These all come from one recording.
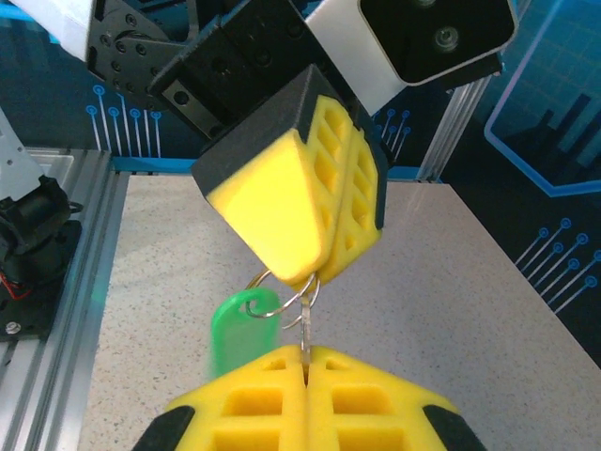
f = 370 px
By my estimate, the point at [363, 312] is 54.8 cm from the camera.
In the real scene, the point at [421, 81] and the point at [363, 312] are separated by 44.3 cm, point to point.
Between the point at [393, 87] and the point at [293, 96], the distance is 6.1 cm.
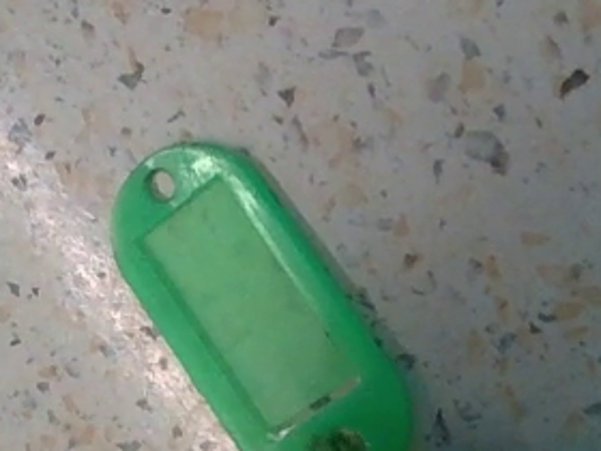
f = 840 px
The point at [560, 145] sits 9.3 cm from the camera.
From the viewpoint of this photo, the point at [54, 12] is 10.6 cm away.
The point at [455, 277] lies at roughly 9.8 cm from the camera.
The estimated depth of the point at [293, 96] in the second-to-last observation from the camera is 11.4 cm.
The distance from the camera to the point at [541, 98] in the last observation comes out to 9.2 cm.
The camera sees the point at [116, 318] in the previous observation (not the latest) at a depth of 46.5 cm.
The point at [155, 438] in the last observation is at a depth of 11.2 cm.
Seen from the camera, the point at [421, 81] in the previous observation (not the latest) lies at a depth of 14.6 cm.
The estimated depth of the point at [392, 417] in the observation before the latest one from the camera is 6.0 cm.
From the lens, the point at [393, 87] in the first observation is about 15.4 cm away.
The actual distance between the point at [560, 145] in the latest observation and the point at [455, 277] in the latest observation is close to 1.9 cm.
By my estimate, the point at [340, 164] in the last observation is 10.0 cm from the camera.
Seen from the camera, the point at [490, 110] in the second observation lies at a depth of 9.4 cm.
